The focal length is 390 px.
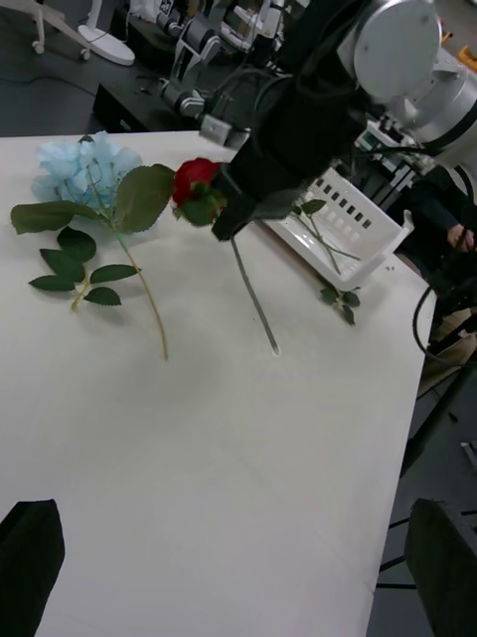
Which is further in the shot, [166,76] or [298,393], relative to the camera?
[166,76]

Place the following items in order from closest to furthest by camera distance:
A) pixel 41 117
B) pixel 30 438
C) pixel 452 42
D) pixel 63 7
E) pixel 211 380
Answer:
1. pixel 30 438
2. pixel 211 380
3. pixel 41 117
4. pixel 63 7
5. pixel 452 42

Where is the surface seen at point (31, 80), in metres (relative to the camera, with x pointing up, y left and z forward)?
(1.387, 1.191, 2.239)

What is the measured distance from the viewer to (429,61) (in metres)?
0.317

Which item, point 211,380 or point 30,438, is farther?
point 211,380

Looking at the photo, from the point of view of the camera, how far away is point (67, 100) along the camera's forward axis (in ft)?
7.548

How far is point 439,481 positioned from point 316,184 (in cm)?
153.5

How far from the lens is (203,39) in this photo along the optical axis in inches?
81.57

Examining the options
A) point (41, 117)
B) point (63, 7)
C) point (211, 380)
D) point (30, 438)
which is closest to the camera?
point (30, 438)

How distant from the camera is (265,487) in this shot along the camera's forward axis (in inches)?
15.85

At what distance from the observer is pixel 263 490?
399 mm

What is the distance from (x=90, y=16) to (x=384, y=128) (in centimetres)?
238.6

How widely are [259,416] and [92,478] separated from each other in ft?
0.664

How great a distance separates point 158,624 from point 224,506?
0.107 meters

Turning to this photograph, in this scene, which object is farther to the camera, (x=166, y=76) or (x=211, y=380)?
(x=166, y=76)

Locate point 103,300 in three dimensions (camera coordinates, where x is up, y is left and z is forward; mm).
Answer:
(20, 143, 421)

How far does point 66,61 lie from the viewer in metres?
2.620

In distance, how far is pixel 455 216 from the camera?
1.509 metres

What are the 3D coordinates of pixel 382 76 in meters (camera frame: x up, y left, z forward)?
(0.203, -0.122, 0.323)

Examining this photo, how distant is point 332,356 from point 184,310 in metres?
0.253

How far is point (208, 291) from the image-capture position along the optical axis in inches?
22.20

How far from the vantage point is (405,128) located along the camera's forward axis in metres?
0.385

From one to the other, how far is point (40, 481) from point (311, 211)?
731 millimetres
